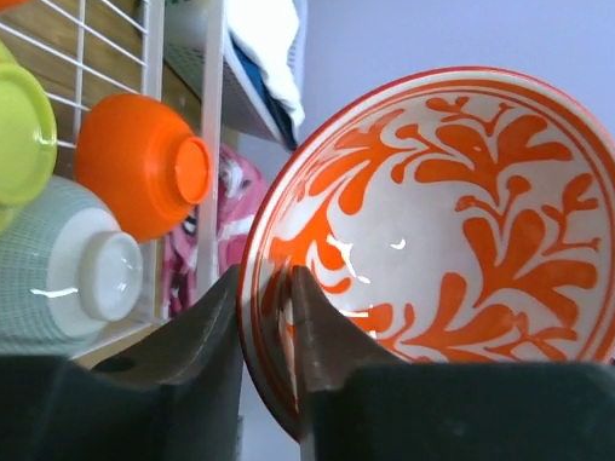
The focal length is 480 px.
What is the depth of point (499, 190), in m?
0.162
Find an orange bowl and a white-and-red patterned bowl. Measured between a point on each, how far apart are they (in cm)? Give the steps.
Orange bowl: at (142, 159), depth ≈ 30.7 cm
White-and-red patterned bowl: at (461, 209), depth ≈ 16.8 cm
Offset in the image plane ≈ 16.0 cm
Depth offset = 30.7 - 16.8 = 13.9 cm
Distance = sqrt(offset in the image plane^2 + depth offset^2) = sqrt(16.0^2 + 13.9^2) = 21.2 cm
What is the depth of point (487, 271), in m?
0.170
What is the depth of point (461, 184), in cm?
16.5
